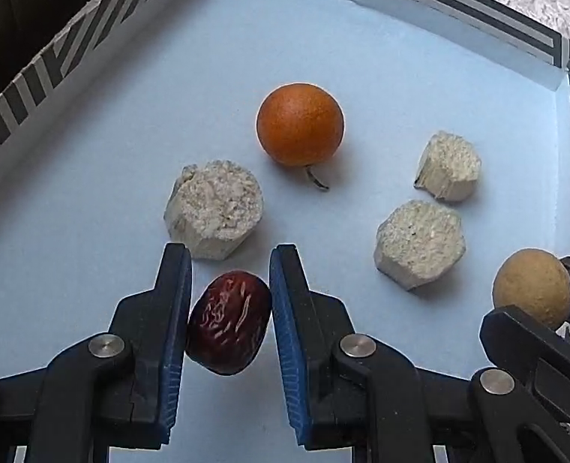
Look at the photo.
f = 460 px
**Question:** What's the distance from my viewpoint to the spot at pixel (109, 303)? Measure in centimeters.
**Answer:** 14.8 centimeters

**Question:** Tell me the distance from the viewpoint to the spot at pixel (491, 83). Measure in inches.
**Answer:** 8.9 inches

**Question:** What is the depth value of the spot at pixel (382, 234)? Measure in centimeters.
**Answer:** 16.0 centimeters

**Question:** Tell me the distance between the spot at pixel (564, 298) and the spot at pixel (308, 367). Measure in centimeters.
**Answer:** 7.8 centimeters

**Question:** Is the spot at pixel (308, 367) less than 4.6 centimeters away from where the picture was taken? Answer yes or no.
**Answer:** no

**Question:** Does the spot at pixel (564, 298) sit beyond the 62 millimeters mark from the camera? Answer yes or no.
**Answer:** yes

